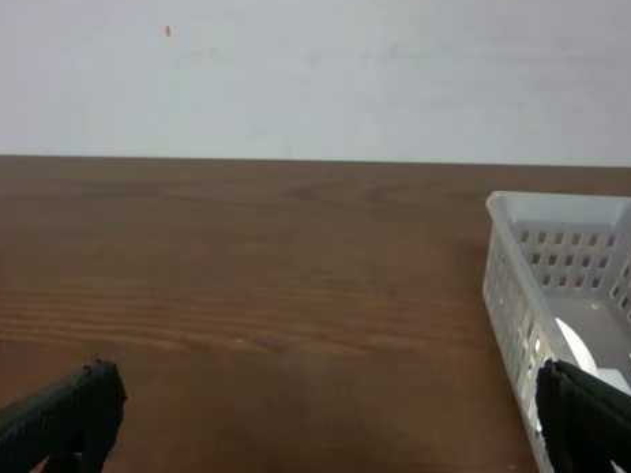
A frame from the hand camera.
[request] Forward gap along the tool axis between gripper tips and the white container at [622, 310], in millimetres? A rough figure will do. Digits only.
[reply] 216
[request] How far left/right must the TCP travel to sit in line with the white container at [622, 310], in millimetres? A rough figure will do. Digits only. Use signs: + is left.
[reply] -237
